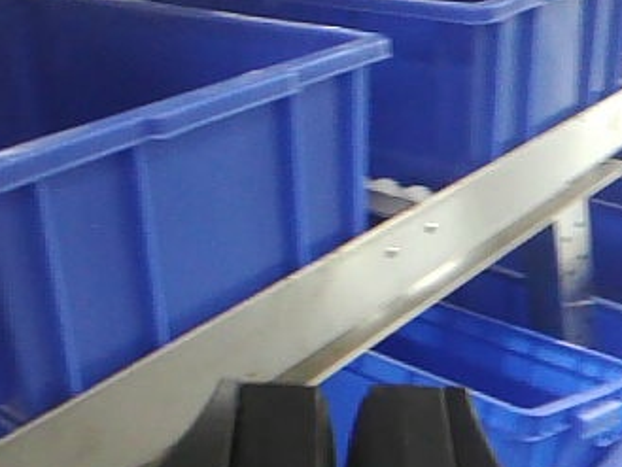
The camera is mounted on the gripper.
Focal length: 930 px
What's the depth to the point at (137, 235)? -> 548 mm
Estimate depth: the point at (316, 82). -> 654 mm
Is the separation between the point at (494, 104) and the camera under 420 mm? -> no
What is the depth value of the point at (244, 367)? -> 639 mm
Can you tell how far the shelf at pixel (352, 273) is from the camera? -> 718 mm
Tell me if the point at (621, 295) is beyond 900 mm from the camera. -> yes
